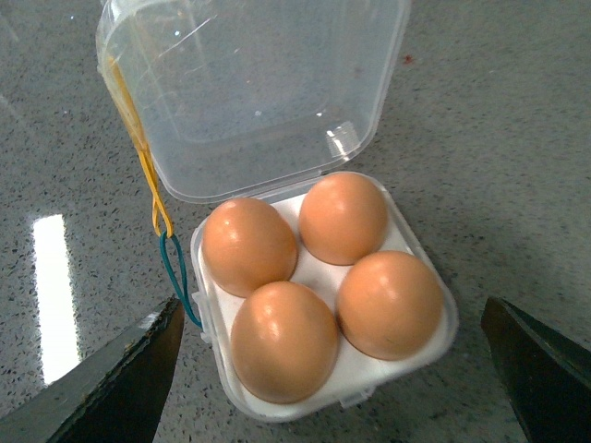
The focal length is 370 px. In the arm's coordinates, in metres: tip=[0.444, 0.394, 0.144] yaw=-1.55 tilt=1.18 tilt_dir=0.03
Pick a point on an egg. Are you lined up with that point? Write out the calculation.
Egg: at (283, 340)
Spot straight below the gripper: (319, 352)
Error right in the image ≈ -0.013 m
Error up in the image ≈ 0.002 m
Image right, in the arm's axes = (cos(yaw), sin(yaw)) = (cos(-1.55), sin(-1.55)) = (0.021, -1.000)
Image up, in the arm's axes = (-sin(yaw), cos(yaw)) = (1.000, 0.021)
Move = error right × image right + error up × image up = -0.013 × (0.021, -1.000) + 0.002 × (1.000, 0.021) = (0.002, 0.013) m
Target = tip + move = (0.444, 0.394) + (0.002, 0.013) = (0.446, 0.407) m
Length of the move = √(0.002² + 0.013²) = 0.013 m
Lined up (within 0.02 m)? 0.013 < 0.02, so yes
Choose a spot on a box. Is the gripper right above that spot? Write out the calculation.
Box: at (307, 403)
Spot straight below the gripper: (319, 352)
Error right in the image ≈ -0.004 m
Error up in the image ≈ -0.013 m
Image right, in the arm's axes = (cos(yaw), sin(yaw)) = (cos(-1.55), sin(-1.55)) = (0.021, -1.000)
Image up, in the arm's axes = (-sin(yaw), cos(yaw)) = (1.000, 0.021)
Move = error right × image right + error up × image up = -0.004 × (0.021, -1.000) + (-0.013) × (1.000, 0.021) = (-0.013, 0.004) m
Target = tip + move = (0.444, 0.394) + (-0.013, 0.004) = (0.431, 0.398) m
Length of the move = √((-0.013)² + 0.004²) = 0.014 m
Lined up (within 0.02 m)? 0.014 < 0.02, so yes
